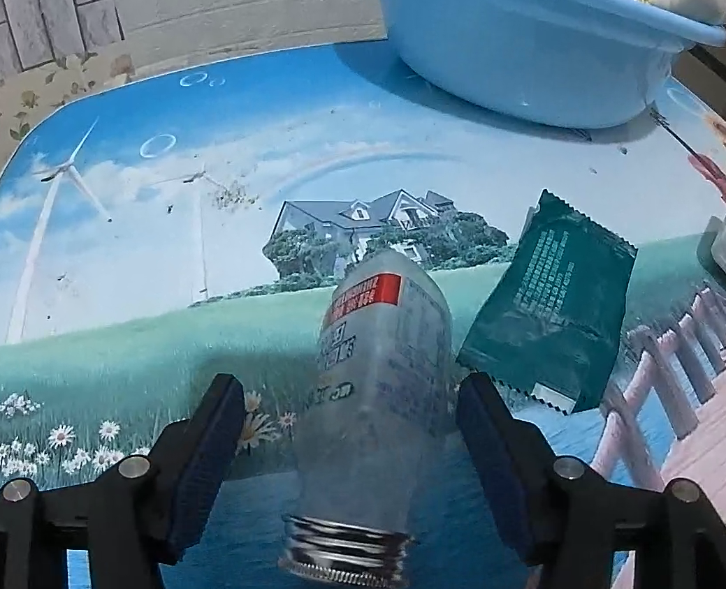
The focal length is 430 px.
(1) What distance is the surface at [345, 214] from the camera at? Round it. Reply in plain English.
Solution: Somewhere near 17 centimetres.
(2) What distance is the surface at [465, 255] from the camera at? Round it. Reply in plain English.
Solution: Somewhere near 16 centimetres.
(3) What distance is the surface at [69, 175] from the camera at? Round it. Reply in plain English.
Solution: Somewhere near 19 centimetres.
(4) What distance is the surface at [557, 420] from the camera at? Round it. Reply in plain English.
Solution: Somewhere near 12 centimetres.
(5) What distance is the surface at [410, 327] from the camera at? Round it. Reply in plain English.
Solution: Somewhere near 11 centimetres.
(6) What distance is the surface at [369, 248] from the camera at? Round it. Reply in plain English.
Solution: Somewhere near 16 centimetres.
